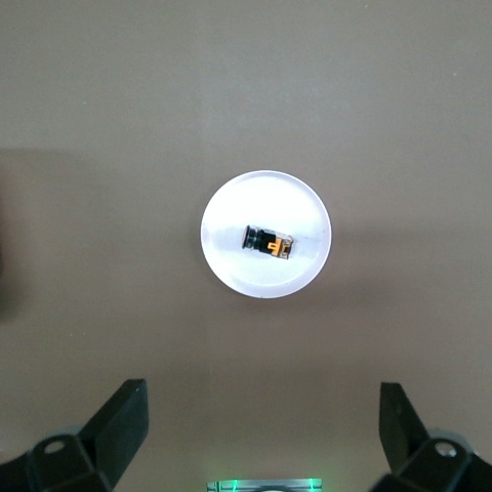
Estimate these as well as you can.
Guess how far the plate @ 272,202 is from the lens. Tell me briefly.
Answer: 573 millimetres.
need width of the plate @ 272,202
Tell me briefly.
Answer: 185 millimetres wide.
